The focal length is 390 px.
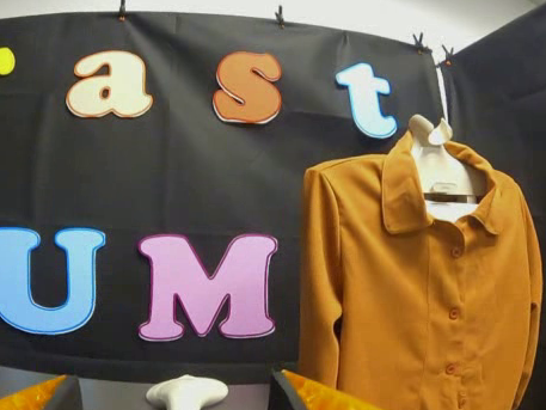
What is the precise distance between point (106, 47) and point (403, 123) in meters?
0.973

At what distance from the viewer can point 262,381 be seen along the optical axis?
97.3 cm

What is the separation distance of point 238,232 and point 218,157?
23.7cm

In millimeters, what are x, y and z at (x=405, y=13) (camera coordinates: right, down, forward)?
(611, -900, 1401)

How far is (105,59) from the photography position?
0.979m

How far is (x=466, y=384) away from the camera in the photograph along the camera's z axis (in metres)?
0.485

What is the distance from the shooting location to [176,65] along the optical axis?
104.6cm

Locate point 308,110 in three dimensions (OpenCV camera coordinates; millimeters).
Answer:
(117, -321, 1146)

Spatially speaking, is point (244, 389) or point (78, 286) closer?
point (244, 389)

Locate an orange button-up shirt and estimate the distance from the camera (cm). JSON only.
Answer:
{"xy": [422, 294], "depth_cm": 51.0}

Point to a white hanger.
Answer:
(441, 170)

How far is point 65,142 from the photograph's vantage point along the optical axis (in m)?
0.910

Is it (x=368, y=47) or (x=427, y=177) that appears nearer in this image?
(x=427, y=177)

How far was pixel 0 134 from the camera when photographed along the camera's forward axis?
848mm

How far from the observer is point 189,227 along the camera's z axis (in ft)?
3.222

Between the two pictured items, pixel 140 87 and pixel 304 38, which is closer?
pixel 140 87

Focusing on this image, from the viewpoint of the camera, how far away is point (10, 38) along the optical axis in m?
0.884

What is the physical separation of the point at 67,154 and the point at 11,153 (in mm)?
160

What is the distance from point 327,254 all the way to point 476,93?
1.119 meters
